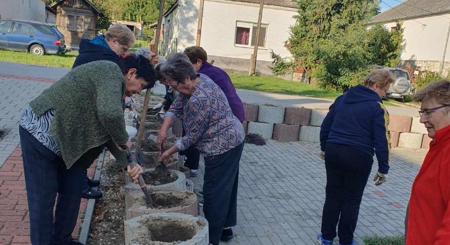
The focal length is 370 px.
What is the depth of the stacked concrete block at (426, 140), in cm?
877.3
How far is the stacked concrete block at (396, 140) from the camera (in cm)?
860.9
